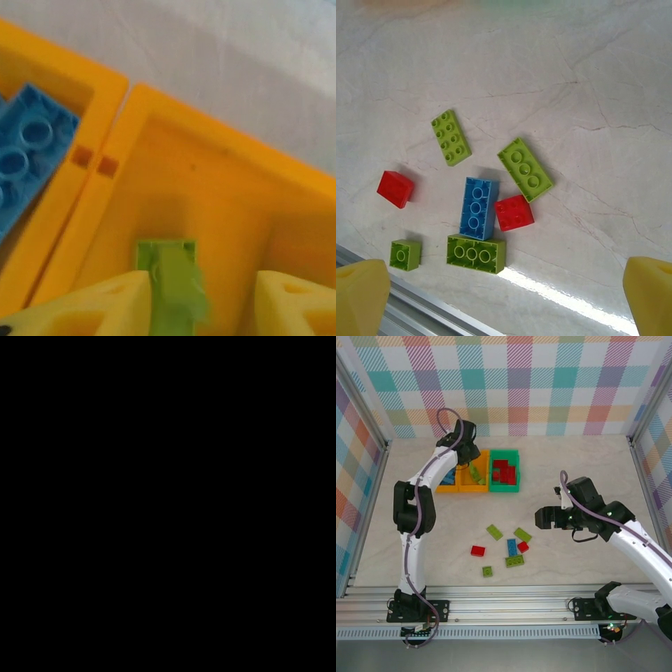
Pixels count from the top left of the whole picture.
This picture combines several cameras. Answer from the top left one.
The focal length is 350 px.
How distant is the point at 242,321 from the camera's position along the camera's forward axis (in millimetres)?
201

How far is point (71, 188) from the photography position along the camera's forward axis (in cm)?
12.4

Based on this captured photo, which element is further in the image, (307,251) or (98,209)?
(307,251)

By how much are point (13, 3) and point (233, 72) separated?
138 mm

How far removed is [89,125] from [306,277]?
122 millimetres

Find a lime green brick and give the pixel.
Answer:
(173, 299)

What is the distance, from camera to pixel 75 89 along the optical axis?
0.138 meters

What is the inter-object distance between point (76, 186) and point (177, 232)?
9.4 centimetres

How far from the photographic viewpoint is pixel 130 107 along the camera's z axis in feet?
0.428

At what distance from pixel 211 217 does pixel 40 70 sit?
0.124 metres

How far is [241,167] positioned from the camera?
0.150 m

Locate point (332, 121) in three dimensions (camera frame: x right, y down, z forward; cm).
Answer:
(11.6, -3.3, 23.7)

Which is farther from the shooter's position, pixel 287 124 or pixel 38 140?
pixel 287 124

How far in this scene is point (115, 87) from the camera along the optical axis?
0.131 metres

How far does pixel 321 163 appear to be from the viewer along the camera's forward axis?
231 mm

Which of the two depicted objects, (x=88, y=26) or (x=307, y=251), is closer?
(x=307, y=251)

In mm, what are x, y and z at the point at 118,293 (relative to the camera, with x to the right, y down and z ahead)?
(-11, 28, 79)

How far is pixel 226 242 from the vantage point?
0.209m
